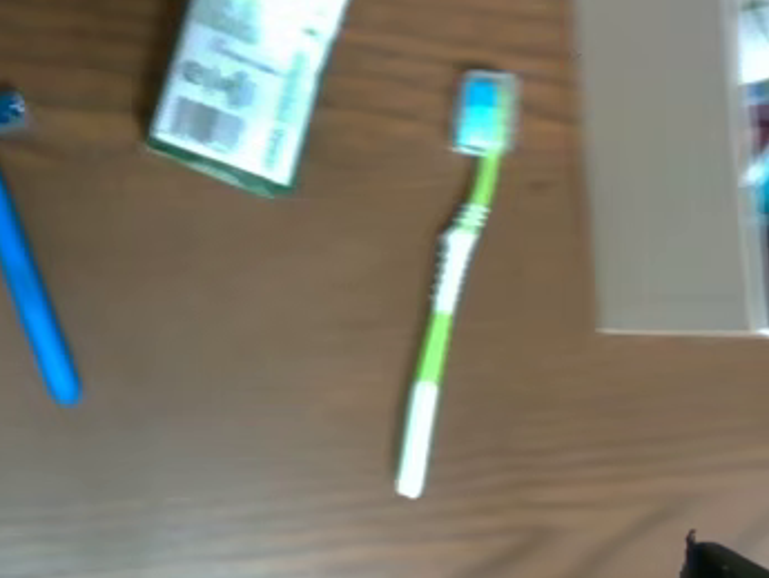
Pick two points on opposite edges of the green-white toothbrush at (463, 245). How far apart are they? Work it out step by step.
True size ≈ 18.9 cm
Opposite edges: (421, 492), (494, 72)
Size in the image = √((494 - 421)² + (492 - 72)²) = 426 px
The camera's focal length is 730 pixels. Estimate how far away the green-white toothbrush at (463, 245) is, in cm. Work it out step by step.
Depth = focal length · true size / size in the image = 730 · 18.9 / 426 = 32.4 cm
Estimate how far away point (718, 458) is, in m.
0.375
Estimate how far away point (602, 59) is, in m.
0.327
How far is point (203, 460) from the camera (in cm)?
29.3
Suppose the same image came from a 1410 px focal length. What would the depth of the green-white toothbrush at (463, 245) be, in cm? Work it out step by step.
Depth = focal length · true size / size in the image = 1410 · 18.9 / 426 = 62.6 cm
